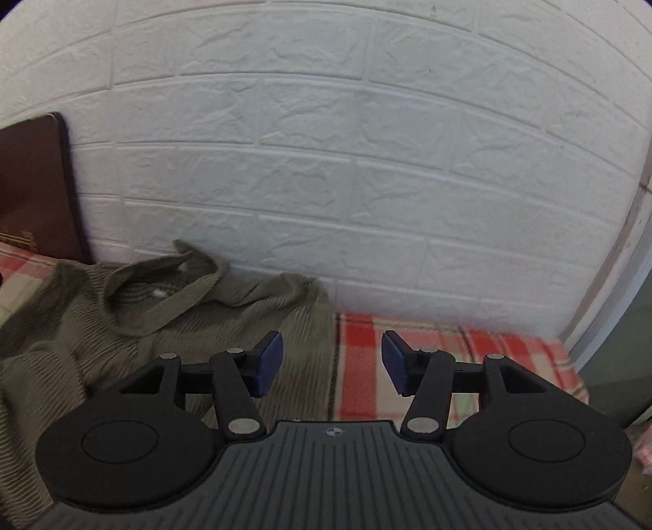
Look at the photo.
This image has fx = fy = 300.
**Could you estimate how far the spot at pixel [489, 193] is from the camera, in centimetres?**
About 30.0 centimetres

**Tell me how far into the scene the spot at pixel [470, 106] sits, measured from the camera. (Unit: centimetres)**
About 25.0 centimetres

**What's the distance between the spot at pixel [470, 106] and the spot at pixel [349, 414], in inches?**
About 12.1 inches

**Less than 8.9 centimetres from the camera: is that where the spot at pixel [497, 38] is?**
No

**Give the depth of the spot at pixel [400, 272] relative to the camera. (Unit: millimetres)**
About 365 millimetres

